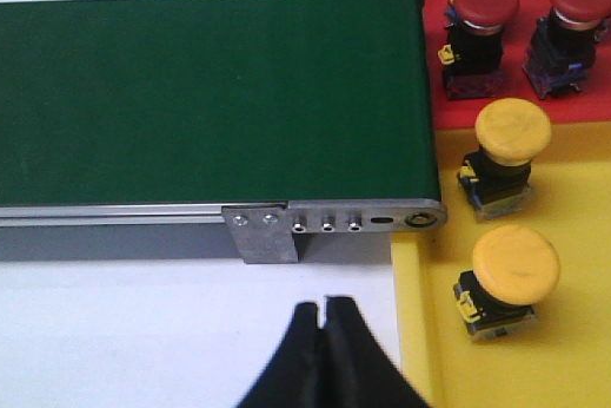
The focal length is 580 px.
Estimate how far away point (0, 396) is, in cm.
32.4
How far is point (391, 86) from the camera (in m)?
0.326
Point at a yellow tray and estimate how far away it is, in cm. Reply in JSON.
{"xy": [580, 397], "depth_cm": 30.3}
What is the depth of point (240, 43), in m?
0.349
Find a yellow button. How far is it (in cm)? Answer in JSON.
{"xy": [516, 262], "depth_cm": 26.2}
